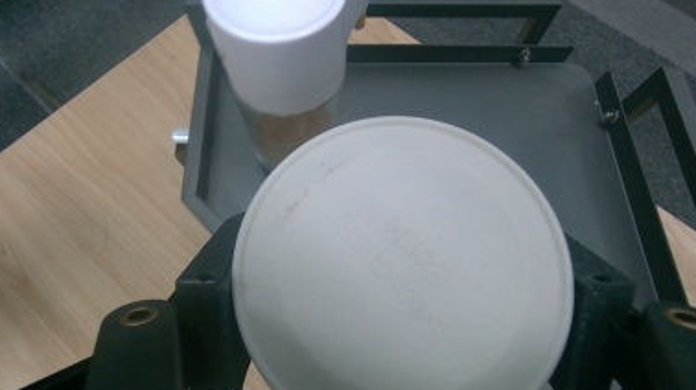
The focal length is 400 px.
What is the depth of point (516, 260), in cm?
7.6
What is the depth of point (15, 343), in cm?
39.6
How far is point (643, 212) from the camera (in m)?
0.333
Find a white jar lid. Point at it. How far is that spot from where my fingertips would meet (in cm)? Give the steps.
Where the fingertips would meet: at (379, 233), depth ≈ 11.2 cm
White jar lid: at (404, 271), depth ≈ 7.7 cm
Ahead = object depth − fingertip depth = 7.7 − 11.2 = -3.5 cm
Right of the fingertips ≈ 0.2 cm
Down from the fingertips ≈ 0.5 cm
Distance = √(ahead² + right² + down²) = √((-3.5)² + 0.2² + 0.5²) = 3.5 cm
